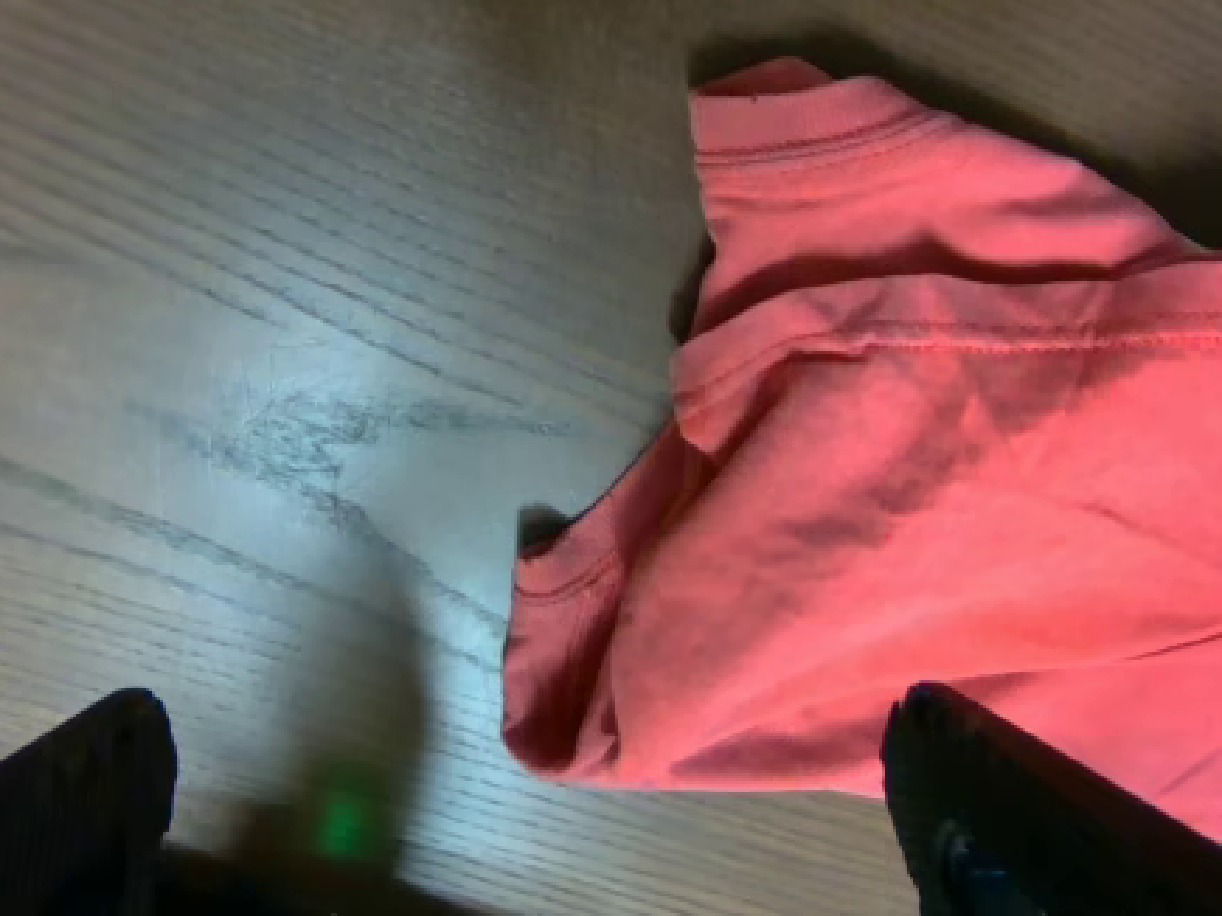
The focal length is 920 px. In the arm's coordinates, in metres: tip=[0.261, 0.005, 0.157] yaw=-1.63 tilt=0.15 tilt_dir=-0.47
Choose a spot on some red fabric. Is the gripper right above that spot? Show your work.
Red fabric: at (1004, 479)
Spot straight below the gripper: (493, 339)
Error right in the image ≈ 0.139 m
Error up in the image ≈ -0.033 m
Image right, in the arm's axes = (cos(yaw), sin(yaw)) = (cos(-1.63), sin(-1.63)) = (-0.059, -0.998)
Image up, in the arm's axes = (-sin(yaw), cos(yaw)) = (0.998, -0.059)
Move = error right · image right + error up · image up = 0.139 · (-0.059, -0.998) + (-0.033) · (0.998, -0.059) = (-0.041, -0.137) m
Target = tip + move = (0.261, 0.005) + (-0.041, -0.137) = (0.220, -0.132) m
Length of the move = √((-0.041)² + (-0.137)²) = 0.143 m
Lined up (within 0.02 m)? 0.143 ≥ 0.02, so no
